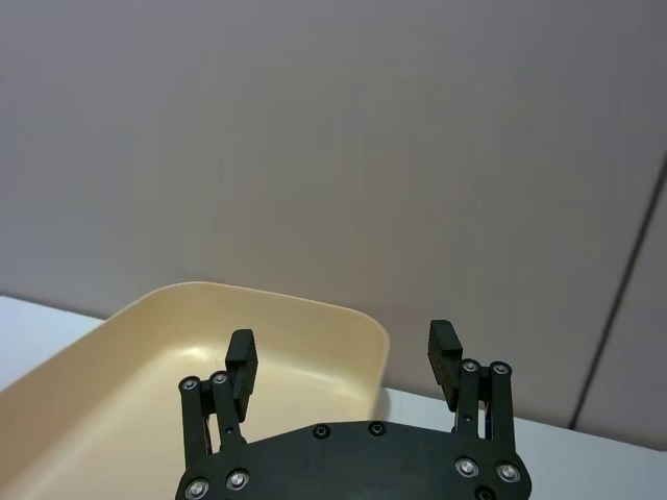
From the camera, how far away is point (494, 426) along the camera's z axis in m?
0.134

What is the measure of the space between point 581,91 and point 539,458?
292 mm

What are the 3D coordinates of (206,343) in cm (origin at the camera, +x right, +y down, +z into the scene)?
(-13.5, 10.0, 44.3)

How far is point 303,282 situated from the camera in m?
0.400

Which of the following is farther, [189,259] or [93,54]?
[189,259]

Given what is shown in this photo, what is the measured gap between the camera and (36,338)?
481 millimetres

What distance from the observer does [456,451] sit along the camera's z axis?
0.354 ft

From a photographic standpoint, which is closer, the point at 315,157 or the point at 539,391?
the point at 315,157

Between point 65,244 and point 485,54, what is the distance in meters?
0.477

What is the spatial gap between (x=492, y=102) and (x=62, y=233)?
46.9 cm

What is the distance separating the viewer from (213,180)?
379mm

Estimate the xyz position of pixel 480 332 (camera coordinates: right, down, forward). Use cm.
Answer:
(13.3, 7.4, 36.6)

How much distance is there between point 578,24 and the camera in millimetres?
254

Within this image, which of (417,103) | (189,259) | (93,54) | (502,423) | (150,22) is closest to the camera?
(502,423)

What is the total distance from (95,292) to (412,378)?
387mm

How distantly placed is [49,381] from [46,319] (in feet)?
0.774

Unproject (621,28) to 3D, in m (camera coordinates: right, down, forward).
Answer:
(0.177, -0.136, 0.249)

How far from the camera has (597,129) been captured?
10.75 inches

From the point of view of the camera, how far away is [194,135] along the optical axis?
0.364m

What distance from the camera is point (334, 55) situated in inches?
11.87

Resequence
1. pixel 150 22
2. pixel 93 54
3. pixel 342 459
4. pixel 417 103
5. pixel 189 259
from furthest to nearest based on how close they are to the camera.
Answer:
pixel 189 259 > pixel 93 54 > pixel 150 22 > pixel 417 103 > pixel 342 459

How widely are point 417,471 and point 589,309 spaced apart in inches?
11.48

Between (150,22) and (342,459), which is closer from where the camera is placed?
(342,459)
